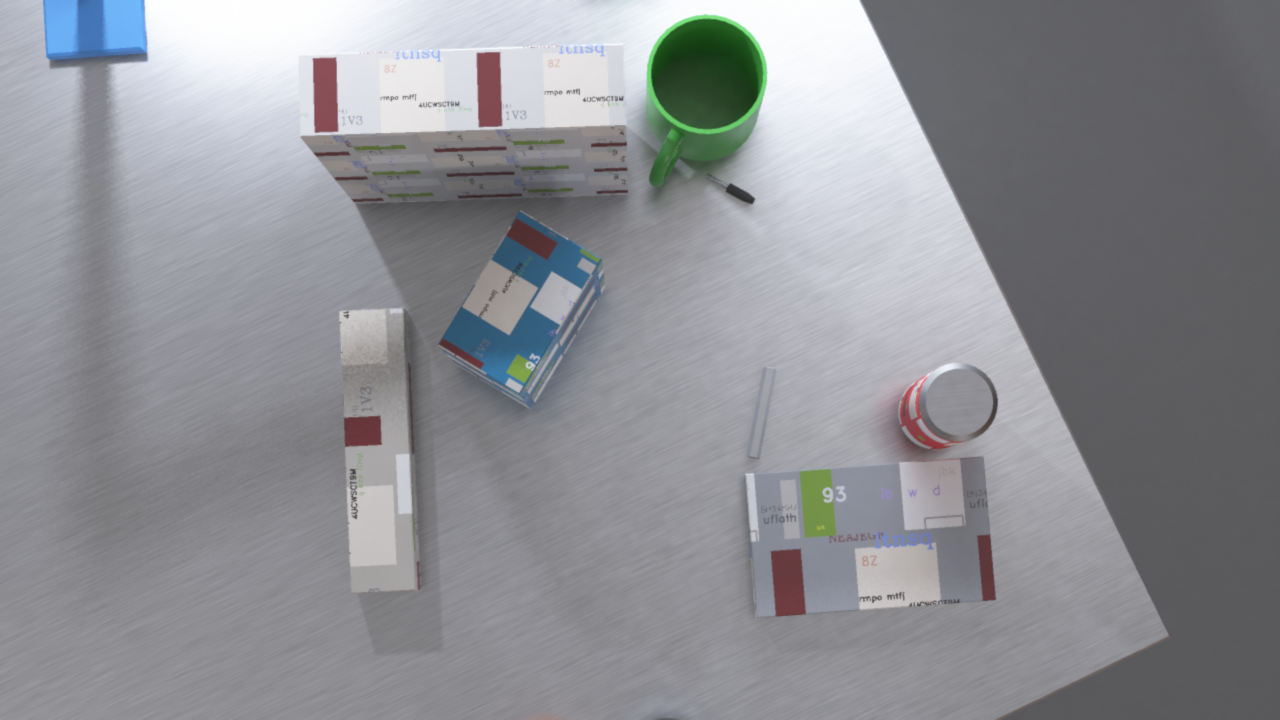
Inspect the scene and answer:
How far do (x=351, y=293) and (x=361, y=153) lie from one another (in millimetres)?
228

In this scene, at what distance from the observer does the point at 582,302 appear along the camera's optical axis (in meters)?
1.61

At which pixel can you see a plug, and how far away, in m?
[732, 190], 1.722 m

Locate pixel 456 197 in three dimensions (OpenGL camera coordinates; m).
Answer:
(-0.133, 0.118, -1.714)

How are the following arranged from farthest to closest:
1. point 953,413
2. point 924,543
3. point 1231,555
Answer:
point 1231,555, point 924,543, point 953,413

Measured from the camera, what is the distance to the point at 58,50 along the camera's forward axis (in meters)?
1.72

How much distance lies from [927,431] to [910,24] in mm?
950

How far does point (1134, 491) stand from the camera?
2.42 m

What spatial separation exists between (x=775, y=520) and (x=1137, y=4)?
1009 mm

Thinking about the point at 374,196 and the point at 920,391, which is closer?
the point at 920,391

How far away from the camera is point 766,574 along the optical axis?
1.68m

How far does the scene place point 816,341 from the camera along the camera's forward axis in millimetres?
1720

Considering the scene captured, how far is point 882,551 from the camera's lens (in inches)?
66.33

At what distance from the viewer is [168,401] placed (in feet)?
5.63

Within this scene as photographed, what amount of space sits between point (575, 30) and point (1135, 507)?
96.5 cm

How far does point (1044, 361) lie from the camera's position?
2.43 metres

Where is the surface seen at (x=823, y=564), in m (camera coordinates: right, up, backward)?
(0.131, -0.146, -1.684)

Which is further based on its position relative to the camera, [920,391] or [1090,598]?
[1090,598]
